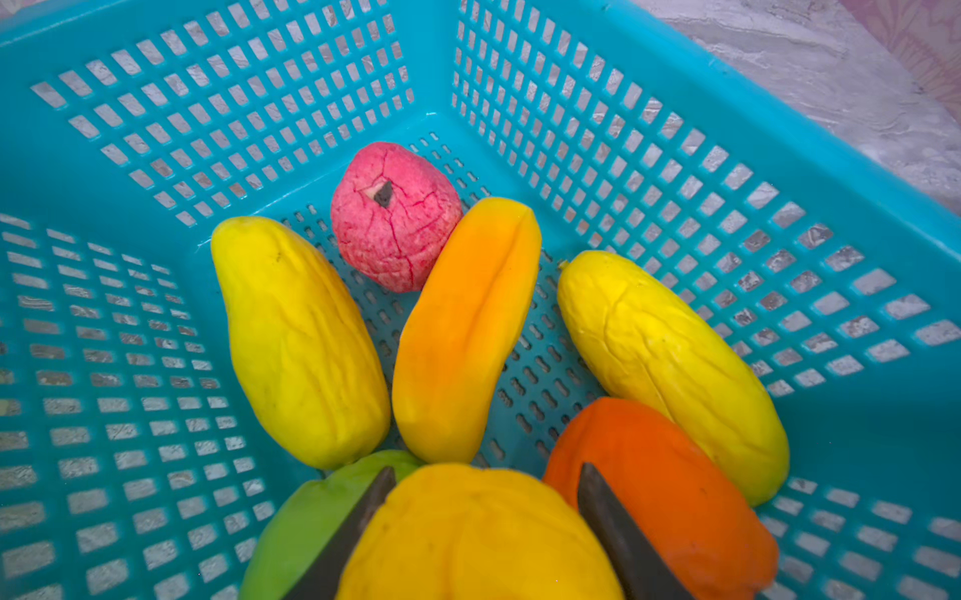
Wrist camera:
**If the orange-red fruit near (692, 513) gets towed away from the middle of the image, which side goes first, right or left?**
right

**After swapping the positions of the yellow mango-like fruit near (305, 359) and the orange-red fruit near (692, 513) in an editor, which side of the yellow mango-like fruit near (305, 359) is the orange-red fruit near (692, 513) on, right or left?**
left

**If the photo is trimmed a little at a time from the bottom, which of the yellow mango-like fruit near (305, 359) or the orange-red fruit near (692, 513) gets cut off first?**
the orange-red fruit

